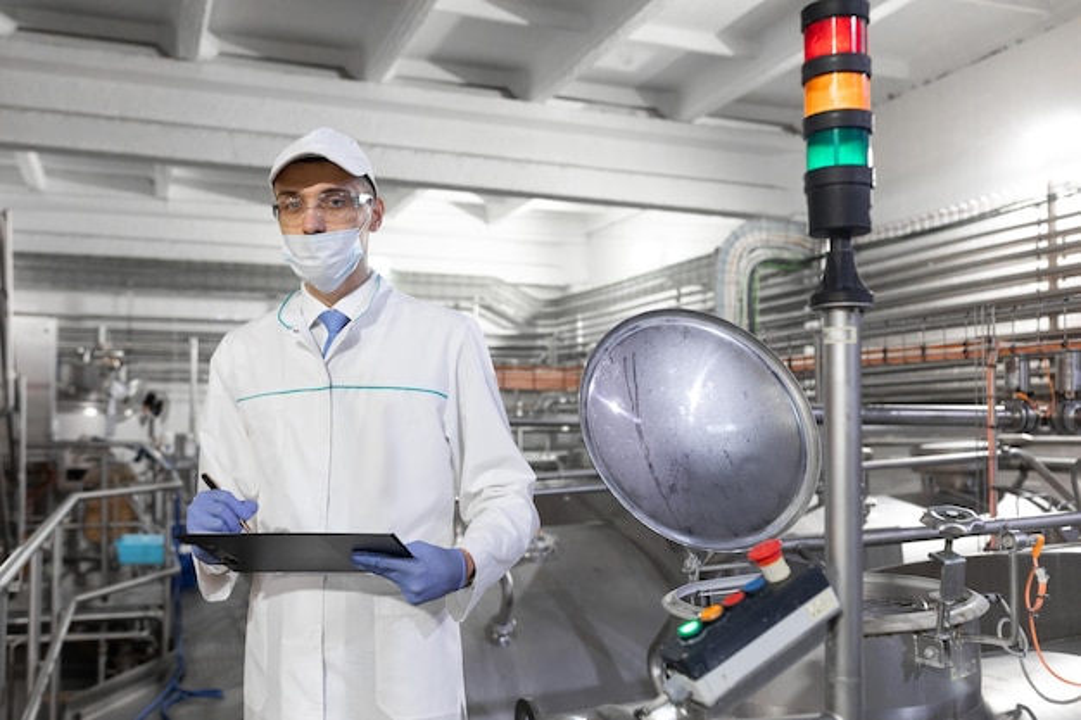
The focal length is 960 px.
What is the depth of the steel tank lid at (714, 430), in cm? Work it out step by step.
Endpoints: (699, 311), (699, 549)
Actual size ≈ 21.9 cm
Size in pixels = 549 − 311 = 238 px
Depth = focal length × actual size / size in pixels = 960 × 21.9 / 238 = 88.3 cm
